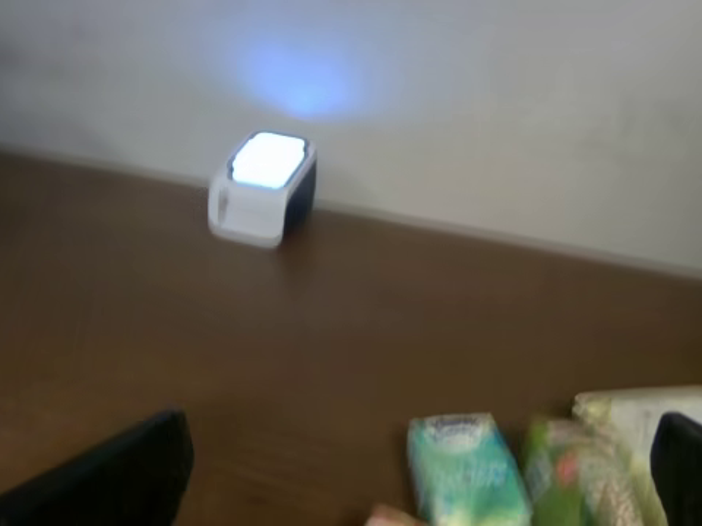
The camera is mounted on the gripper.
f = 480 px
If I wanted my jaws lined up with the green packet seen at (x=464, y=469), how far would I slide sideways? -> From here, 2.4cm to the right.
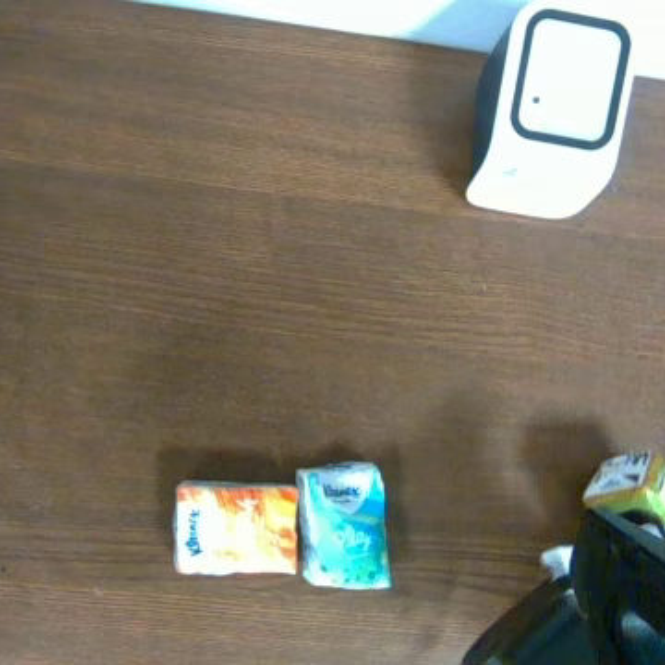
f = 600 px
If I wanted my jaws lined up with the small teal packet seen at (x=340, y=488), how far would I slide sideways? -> From here, 3.5cm to the right.
